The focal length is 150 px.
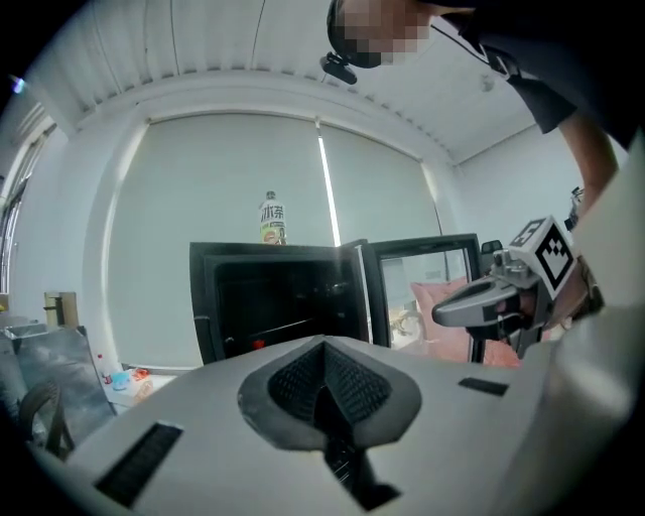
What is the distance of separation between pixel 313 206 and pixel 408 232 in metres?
1.275

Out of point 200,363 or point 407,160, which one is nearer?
point 200,363

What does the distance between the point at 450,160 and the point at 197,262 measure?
4.588m

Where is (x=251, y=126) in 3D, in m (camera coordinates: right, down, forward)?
(-0.745, -1.360, 1.184)

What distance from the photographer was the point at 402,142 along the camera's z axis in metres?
1.988

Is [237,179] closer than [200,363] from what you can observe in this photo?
No

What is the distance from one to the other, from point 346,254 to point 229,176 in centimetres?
124.2

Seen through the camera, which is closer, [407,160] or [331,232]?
[331,232]

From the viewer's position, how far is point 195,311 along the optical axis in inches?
7.00

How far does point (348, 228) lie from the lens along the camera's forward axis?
141.9 cm

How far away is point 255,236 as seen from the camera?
107.5 centimetres

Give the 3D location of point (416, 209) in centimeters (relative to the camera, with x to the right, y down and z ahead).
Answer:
(135.2, -71.2, 195.1)

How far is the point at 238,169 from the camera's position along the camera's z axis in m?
1.084

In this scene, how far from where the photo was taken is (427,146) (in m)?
2.191

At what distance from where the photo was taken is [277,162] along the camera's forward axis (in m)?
1.239

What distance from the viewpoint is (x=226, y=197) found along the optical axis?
3.347 ft

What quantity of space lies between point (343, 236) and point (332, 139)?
48.63 inches

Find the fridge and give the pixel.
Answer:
(271, 301)
